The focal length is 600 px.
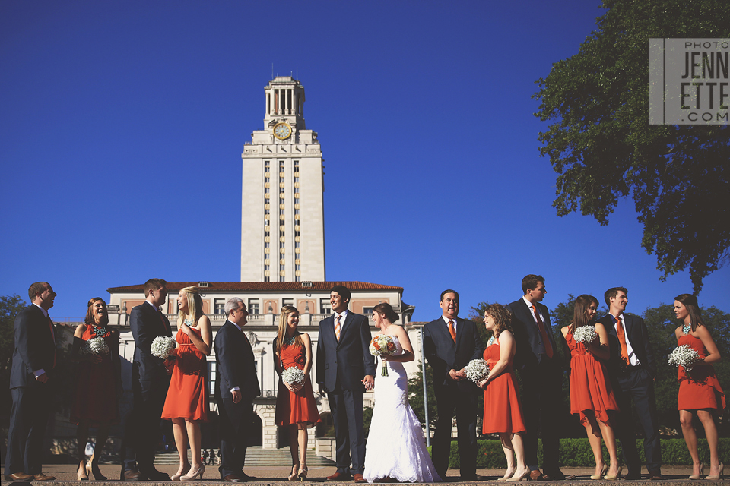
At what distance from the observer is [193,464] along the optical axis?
7.81m

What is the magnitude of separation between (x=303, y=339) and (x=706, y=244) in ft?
50.7

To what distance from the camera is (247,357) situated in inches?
323

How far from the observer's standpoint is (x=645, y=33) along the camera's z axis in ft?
56.2

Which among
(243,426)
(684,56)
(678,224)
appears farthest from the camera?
(678,224)

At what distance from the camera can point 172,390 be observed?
7.96m

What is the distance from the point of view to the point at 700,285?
20.1 m

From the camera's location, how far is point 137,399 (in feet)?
26.2

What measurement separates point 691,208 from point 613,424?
13.2 metres

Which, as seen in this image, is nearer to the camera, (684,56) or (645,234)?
(684,56)

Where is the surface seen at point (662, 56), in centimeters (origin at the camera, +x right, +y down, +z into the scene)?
(840, -527, 1684)

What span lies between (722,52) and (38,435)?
17577mm

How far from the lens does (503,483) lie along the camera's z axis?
6.86m

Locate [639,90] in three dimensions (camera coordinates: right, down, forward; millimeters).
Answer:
(8021, -4449, 17422)

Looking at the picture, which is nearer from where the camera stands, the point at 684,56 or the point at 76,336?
the point at 76,336

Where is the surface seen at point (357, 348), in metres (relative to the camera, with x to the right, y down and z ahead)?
(-0.10, 1.50, 8.45)

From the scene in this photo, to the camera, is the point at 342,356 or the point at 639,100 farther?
the point at 639,100

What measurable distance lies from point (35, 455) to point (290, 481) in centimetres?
324

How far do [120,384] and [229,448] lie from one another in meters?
2.30

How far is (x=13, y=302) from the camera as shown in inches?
1512

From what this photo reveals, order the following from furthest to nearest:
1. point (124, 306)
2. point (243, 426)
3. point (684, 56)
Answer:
point (124, 306) → point (684, 56) → point (243, 426)

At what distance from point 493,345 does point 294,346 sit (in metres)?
3.03

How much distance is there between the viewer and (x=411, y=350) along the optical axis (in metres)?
8.06
